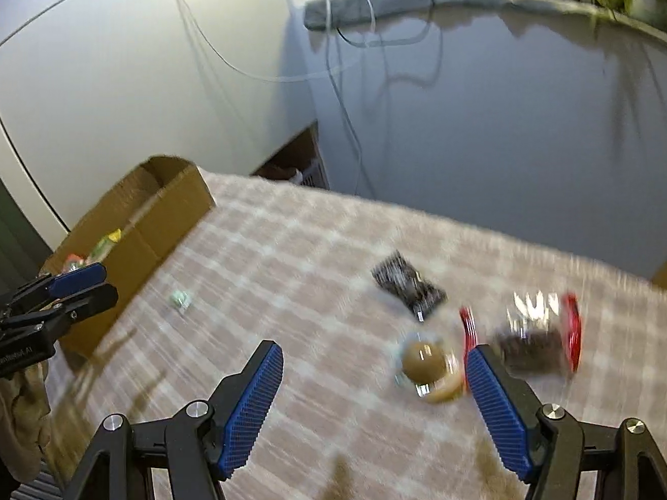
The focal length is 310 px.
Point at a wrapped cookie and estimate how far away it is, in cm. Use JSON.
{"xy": [429, 366], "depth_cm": 18.0}
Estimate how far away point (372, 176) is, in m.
0.833
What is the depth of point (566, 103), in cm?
43.8
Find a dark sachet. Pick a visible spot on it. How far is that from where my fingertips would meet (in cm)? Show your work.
Where the fingertips would meet: pixel (374, 352), depth ≈ 12.9 cm
Dark sachet: pixel (409, 286), depth ≈ 22.3 cm
Ahead = object depth − fingertip depth = 22.3 − 12.9 = 9.4 cm
Right of the fingertips ≈ 2.6 cm
Down from the fingertips ≈ -2.2 cm
Straight-line distance = √(ahead² + right² + down²) = √(9.4² + 2.6² + (-2.2)²) = 10.0 cm
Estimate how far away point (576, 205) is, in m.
0.576
